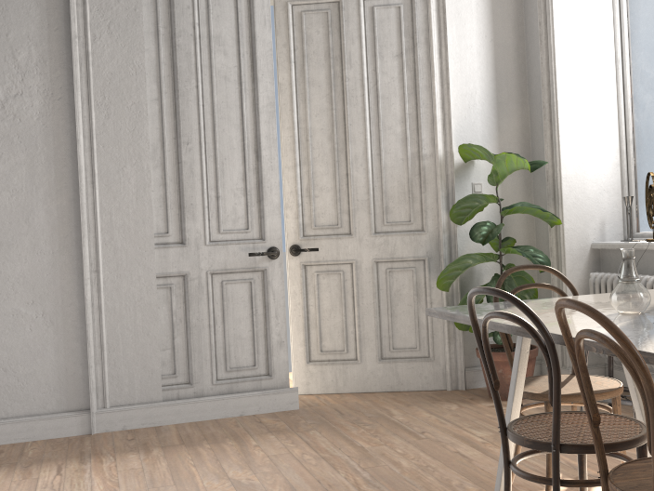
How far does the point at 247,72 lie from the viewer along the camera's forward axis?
16.9 feet

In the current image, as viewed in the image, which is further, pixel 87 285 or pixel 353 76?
pixel 353 76

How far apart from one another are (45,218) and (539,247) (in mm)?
3200

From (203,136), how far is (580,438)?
3.27 meters

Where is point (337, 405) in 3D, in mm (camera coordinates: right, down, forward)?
(69, 1013, 5230)

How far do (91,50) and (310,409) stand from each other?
253cm

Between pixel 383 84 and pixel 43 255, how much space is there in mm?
2428

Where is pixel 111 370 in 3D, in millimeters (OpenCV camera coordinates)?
(-1263, 734, 4912)

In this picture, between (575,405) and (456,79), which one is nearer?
(575,405)

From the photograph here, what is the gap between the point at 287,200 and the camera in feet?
18.4

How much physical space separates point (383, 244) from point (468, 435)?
64.3 inches

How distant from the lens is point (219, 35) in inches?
202

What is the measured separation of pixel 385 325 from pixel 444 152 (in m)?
1.24

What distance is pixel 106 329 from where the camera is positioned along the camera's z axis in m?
4.90

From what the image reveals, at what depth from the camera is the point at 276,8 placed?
560cm

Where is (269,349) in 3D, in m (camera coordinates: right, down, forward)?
(-0.36, 0.65, 5.20)

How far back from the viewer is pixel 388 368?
5.56 metres

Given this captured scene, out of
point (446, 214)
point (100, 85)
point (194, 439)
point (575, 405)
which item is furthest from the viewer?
point (446, 214)

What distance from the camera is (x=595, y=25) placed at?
17.7 ft

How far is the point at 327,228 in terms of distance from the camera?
18.4 feet

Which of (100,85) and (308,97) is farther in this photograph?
(308,97)

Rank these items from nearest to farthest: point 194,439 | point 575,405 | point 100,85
point 575,405 → point 194,439 → point 100,85

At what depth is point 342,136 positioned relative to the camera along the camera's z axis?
18.3 ft
